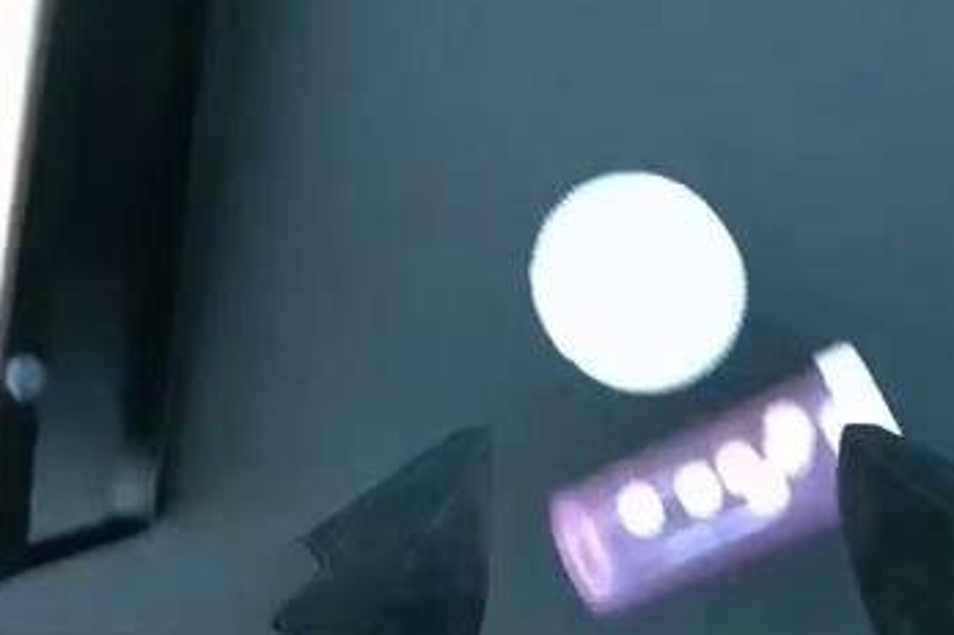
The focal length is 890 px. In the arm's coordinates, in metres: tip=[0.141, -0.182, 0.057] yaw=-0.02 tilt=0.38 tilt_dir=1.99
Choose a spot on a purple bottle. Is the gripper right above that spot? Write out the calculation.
Purple bottle: pixel (699, 498)
Where the gripper would land: (689, 393)
Offset right in the image ~ 0.002 m
Offset up in the image ~ -0.018 m
Image right, in the arm's axes = (cos(yaw), sin(yaw)) = (cos(-0.02), sin(-0.02)) = (1.000, -0.020)
Image up, in the arm's axes = (-sin(yaw), cos(yaw)) = (0.020, 1.000)
Move = offset right * image right + offset up * image up = 0.002 * (1.000, -0.020) + (-0.018) * (0.020, 1.000) = (0.002, -0.018) m
New position = tip + move = (0.141, -0.182) + (0.002, -0.018) = (0.143, -0.200) m
Distance to move = sqrt(0.002**2 + (-0.018)**2) = 0.018 m
Lined up (within 0.02 m)? 0.018 < 0.02, so yes
